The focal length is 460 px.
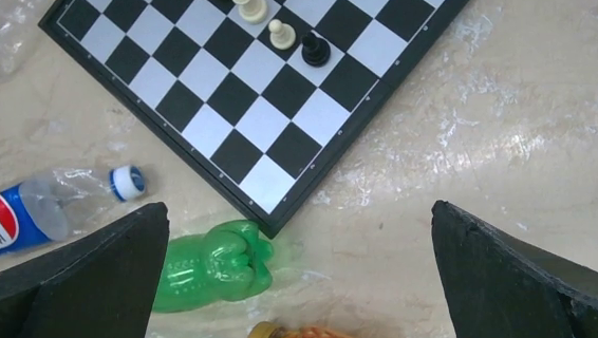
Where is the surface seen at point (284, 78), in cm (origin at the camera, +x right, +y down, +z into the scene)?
(-1.2, -7.6, 38.5)

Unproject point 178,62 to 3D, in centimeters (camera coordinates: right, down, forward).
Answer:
(-10.8, -9.5, 40.7)

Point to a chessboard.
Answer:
[279, 34]

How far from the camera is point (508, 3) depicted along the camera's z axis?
14.52 inches

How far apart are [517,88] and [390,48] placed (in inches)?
4.19

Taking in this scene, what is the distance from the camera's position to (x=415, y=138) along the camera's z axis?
1.241 feet

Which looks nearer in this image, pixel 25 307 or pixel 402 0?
pixel 25 307

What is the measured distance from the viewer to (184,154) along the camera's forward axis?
40.0 centimetres

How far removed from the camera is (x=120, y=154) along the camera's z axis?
437mm

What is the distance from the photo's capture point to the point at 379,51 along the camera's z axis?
0.370m

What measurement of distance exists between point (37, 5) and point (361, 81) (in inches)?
12.86

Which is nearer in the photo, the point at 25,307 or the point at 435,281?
the point at 25,307

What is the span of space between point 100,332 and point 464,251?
0.091 m

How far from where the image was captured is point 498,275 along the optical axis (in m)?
0.101

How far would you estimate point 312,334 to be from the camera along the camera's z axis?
1.131 feet

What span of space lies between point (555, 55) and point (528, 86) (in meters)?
0.032

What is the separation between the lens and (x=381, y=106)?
0.367 metres

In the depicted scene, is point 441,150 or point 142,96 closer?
point 441,150
